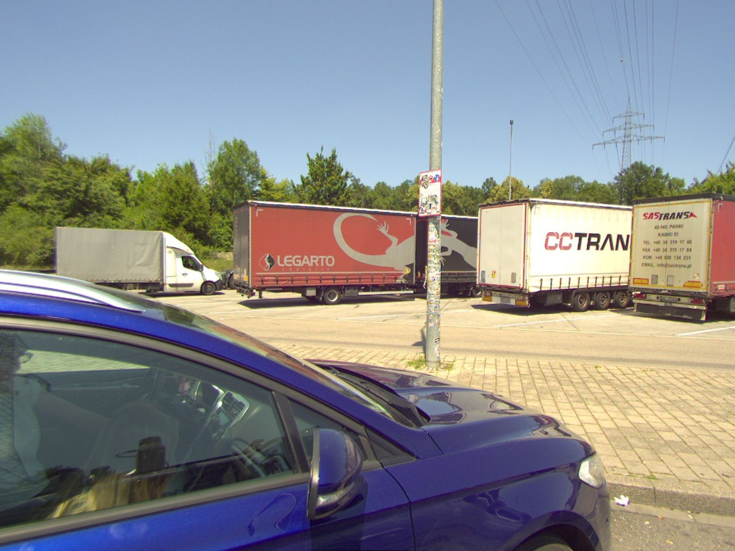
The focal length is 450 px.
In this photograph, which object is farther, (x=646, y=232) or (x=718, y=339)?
(x=646, y=232)

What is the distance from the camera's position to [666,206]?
15042 millimetres

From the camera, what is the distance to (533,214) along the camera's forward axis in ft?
51.9

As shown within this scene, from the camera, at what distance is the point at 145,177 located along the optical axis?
145 ft

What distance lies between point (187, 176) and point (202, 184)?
8265mm

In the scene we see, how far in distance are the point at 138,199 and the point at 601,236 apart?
1594 inches

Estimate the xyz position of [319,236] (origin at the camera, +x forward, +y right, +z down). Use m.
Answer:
(18.79, -1.97, -1.56)

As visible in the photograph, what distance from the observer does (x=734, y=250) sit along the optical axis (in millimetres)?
15018

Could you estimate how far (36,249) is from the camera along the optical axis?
28708 mm

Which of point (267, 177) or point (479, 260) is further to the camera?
point (267, 177)

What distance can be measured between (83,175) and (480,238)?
3476cm

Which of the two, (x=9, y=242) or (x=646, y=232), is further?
(x=9, y=242)

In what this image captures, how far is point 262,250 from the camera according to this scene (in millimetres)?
17647

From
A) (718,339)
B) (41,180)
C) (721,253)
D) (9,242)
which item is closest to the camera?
(718,339)

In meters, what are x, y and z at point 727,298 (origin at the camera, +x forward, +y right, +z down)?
(15.30, 12.34, 0.77)

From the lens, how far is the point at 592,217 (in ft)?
57.2

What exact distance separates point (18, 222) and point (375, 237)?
31.7 metres

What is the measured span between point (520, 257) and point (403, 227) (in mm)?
6596

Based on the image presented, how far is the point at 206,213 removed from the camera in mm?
40090

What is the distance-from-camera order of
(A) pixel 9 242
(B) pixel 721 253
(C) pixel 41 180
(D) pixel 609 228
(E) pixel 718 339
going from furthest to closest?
(C) pixel 41 180, (A) pixel 9 242, (D) pixel 609 228, (B) pixel 721 253, (E) pixel 718 339

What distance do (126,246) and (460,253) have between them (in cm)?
1612

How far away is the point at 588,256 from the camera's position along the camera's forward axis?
17.4m

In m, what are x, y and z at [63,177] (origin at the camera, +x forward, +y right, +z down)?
(36.28, -24.10, -7.46)
